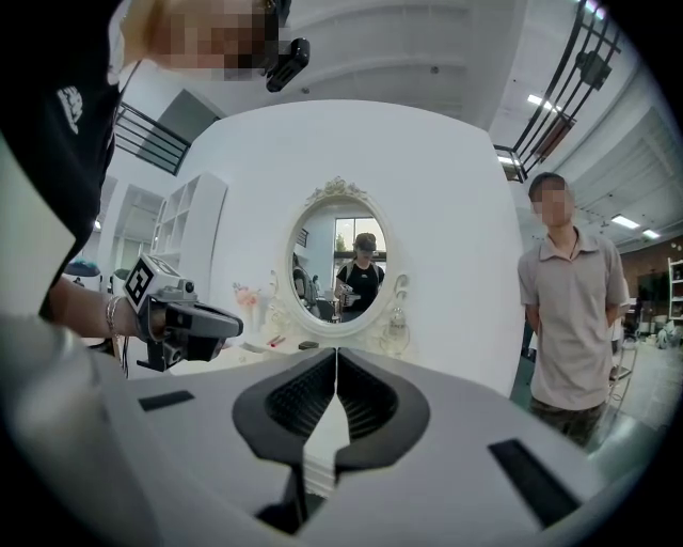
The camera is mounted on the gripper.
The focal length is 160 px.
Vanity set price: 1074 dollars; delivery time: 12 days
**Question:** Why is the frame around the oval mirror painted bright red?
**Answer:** It's not red; it's white.

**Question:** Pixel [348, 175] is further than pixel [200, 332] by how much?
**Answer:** about 0.589 m

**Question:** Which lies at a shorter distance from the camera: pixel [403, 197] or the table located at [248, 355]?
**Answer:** the table located at [248, 355]

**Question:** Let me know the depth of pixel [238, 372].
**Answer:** about 0.061 m

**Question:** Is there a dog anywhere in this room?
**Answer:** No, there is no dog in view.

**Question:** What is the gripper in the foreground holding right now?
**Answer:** Nothing

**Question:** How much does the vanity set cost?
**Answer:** 1074 dollars

